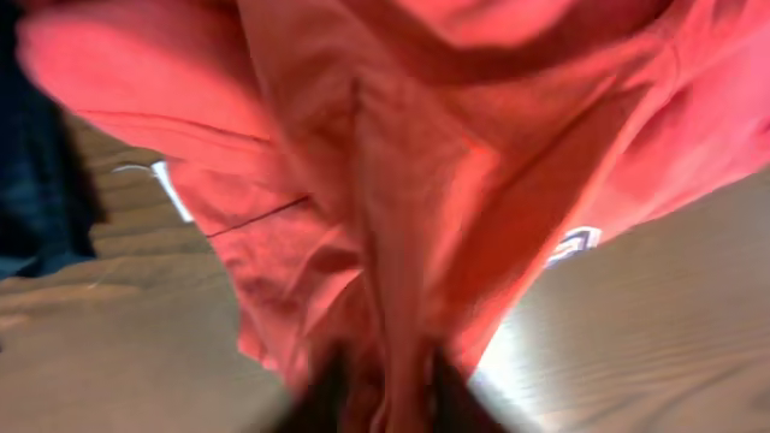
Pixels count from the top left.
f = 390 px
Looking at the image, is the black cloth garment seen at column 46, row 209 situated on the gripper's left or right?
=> left
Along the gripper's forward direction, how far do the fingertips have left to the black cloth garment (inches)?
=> 3.0 in
